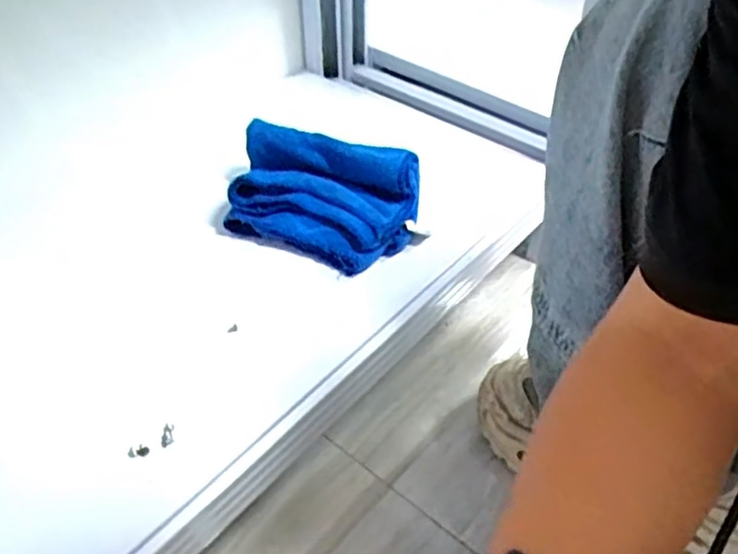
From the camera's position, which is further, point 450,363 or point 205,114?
point 205,114

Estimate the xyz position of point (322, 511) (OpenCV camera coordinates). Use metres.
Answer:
(-0.041, 0.210, 0.603)

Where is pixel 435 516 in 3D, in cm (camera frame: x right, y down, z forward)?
(6.0, 21.4, 60.2)

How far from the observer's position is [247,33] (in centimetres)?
100.8

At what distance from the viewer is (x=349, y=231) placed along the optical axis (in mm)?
625

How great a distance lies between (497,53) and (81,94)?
787 millimetres

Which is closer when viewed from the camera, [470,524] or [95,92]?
[470,524]

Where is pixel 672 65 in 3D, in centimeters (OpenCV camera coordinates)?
(15.0, -10.4, 33.2)

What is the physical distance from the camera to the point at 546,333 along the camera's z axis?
487 millimetres

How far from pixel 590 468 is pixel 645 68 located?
20.2 centimetres

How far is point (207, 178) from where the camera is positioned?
130.3 centimetres

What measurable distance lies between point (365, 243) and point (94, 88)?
1.800ft

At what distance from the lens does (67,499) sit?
877 mm

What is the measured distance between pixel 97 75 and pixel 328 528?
0.674 meters

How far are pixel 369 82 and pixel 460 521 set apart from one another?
61.2cm

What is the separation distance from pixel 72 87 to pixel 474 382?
2.152 feet

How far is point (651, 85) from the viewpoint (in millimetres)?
347

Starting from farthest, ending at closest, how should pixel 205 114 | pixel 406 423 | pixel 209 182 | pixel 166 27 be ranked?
1. pixel 209 182
2. pixel 205 114
3. pixel 166 27
4. pixel 406 423

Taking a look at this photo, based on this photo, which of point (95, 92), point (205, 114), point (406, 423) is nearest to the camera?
point (406, 423)

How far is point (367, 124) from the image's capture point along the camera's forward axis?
0.923 m

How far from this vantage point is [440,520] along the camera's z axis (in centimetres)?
59.9

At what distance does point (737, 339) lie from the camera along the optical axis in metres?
0.298

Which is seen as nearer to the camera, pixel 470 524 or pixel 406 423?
pixel 470 524
